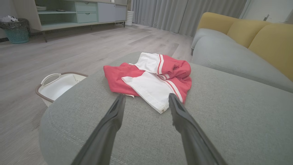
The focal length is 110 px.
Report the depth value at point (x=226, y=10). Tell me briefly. I'd estimate 282 centimetres.
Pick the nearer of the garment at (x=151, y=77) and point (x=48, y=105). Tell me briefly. The garment at (x=151, y=77), by the look of it.
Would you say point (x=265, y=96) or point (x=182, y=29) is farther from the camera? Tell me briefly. Point (x=182, y=29) is more distant.
